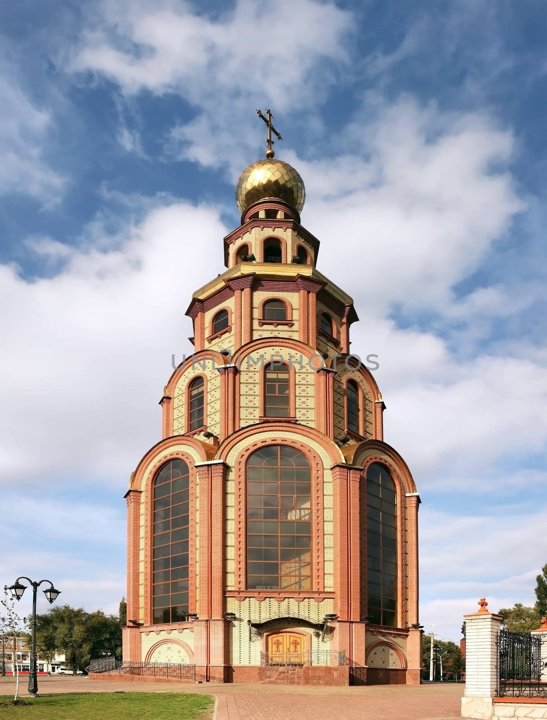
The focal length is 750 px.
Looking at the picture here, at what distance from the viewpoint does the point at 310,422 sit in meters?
37.5

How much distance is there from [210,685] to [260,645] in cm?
371

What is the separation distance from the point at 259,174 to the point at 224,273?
8.36 m

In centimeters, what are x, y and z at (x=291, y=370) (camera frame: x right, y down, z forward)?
(95, 54, 3850)

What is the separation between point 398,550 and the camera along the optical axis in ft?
122

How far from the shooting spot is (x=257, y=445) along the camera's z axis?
3525 centimetres

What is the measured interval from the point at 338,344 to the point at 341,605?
1526cm

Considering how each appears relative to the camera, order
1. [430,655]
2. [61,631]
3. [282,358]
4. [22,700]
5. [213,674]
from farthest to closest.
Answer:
[430,655] → [61,631] → [282,358] → [213,674] → [22,700]

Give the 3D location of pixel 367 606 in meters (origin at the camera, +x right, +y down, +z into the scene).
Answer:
(4.29, 11.28, 34.28)

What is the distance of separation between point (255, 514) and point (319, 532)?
3045 millimetres

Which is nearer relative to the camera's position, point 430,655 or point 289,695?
point 289,695

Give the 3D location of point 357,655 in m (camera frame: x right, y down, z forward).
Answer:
(3.59, 12.69, 32.16)

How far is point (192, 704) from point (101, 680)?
49.0 ft

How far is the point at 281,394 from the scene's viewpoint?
125ft

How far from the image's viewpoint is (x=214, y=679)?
31.3 metres

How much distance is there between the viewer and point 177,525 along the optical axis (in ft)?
118

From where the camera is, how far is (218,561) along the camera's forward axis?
33.0 meters

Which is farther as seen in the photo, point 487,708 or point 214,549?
point 214,549

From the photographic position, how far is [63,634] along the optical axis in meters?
58.9

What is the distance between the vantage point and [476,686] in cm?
1855

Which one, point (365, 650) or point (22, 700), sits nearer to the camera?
point (22, 700)

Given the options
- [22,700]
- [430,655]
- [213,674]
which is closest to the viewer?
[22,700]

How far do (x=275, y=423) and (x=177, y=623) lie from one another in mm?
10140
